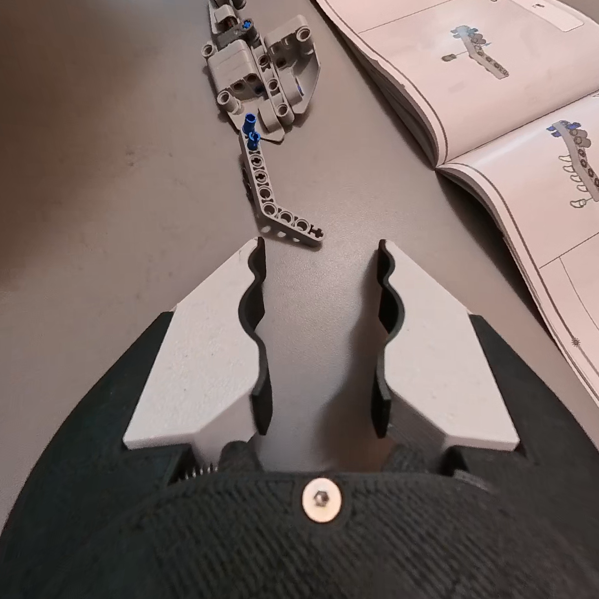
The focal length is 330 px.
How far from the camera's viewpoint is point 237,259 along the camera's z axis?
116 mm

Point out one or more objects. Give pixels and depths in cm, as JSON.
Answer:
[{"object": "grey assembly", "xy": [256, 71], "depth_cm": 15.7}]

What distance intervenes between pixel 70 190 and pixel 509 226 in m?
0.205

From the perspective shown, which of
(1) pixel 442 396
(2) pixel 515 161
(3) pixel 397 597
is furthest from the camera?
(2) pixel 515 161

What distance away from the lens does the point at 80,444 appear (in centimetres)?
6.6

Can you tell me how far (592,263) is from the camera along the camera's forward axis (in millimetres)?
143

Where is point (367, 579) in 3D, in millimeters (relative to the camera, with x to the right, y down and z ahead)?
(9, 35, 45)

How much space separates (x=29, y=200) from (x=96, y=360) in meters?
0.085

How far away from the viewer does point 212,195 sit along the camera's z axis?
160mm

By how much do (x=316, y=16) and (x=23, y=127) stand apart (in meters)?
0.169

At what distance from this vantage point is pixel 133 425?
6.8 cm

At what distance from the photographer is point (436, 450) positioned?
0.215 ft

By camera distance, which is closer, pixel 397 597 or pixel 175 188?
pixel 397 597

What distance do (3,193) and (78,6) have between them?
120mm

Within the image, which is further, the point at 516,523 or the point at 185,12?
the point at 185,12

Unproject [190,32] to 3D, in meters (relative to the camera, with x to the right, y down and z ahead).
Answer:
(-0.062, -0.154, 0.178)

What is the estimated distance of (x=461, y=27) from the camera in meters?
0.166

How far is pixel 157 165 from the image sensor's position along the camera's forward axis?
163 mm
